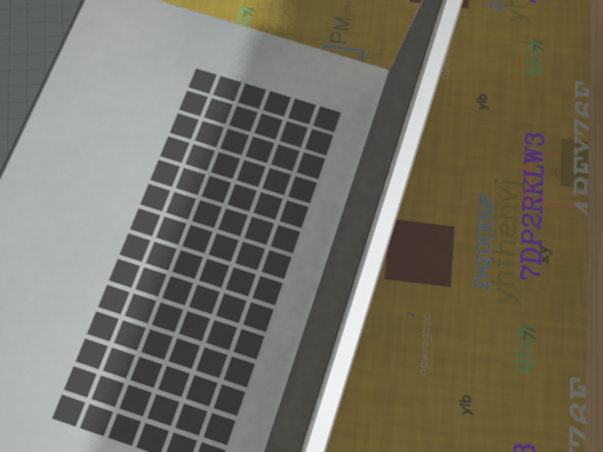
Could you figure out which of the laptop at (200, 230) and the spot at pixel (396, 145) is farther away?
the laptop at (200, 230)
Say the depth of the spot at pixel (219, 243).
approximately 548 millimeters
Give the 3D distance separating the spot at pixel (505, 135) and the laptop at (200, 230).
approximately 234 millimeters
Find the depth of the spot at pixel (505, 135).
approximately 592 millimeters
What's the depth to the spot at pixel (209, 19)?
approximately 602 millimeters
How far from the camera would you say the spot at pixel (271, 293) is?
approximately 539 millimeters
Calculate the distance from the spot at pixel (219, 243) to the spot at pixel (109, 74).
approximately 153 millimeters
